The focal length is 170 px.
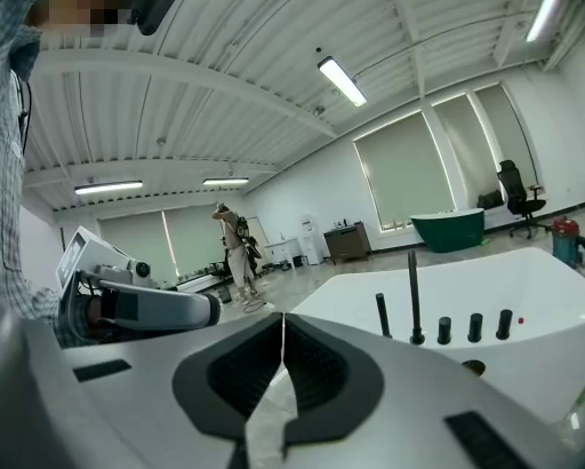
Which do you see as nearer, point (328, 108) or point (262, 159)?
point (328, 108)

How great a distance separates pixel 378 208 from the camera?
357.3cm

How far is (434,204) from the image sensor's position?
289.4 centimetres

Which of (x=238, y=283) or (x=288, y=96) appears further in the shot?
(x=238, y=283)

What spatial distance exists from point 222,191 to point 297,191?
2.495 metres

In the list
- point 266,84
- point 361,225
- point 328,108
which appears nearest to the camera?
point 266,84

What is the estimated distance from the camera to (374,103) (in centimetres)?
271.8

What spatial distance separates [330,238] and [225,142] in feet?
9.692

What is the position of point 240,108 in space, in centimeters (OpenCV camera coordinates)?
(-72.6, -180.8, 204.8)

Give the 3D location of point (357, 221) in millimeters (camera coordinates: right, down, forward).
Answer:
(1493, -296, 3864)

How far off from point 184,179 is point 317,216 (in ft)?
11.370

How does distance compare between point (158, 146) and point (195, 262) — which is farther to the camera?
point (195, 262)

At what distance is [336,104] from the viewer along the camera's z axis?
8.445 feet

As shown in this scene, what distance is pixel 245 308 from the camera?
2.745m

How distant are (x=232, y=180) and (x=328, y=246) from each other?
2.744 metres

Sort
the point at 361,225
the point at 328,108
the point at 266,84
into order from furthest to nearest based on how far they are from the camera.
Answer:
1. the point at 361,225
2. the point at 328,108
3. the point at 266,84

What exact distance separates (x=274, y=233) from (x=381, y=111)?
4265mm

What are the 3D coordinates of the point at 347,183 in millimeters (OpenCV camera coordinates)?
(1288, -1165, 3803)

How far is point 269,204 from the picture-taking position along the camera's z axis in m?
5.292

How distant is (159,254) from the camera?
390.7 cm

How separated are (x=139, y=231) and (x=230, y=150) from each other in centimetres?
326.9

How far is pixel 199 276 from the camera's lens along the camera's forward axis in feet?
14.840

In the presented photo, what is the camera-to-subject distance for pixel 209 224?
4.974 metres
